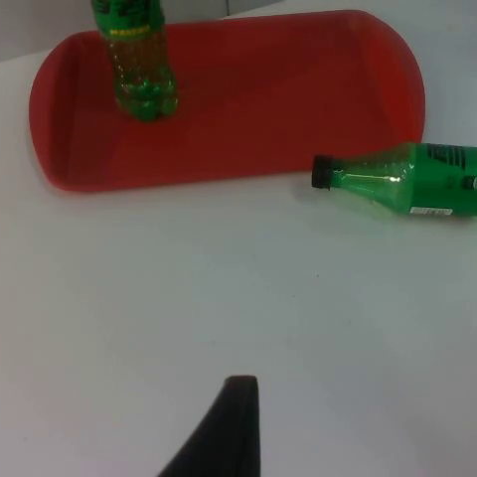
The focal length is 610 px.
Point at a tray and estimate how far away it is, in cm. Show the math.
Pixel: (281, 99)
Edges: (29, 118), (422, 81)
Size in pixels = sqrt((422 - 29)**2 + (118 - 81)**2) = 395 px
Real size ~ 38.0 cm
Distance = focal length * real size / size in pixels = 610 * 38.0 / 395 = 58.7 cm
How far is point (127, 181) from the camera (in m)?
0.549
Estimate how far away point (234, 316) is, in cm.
46.5
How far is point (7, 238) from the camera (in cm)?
51.7
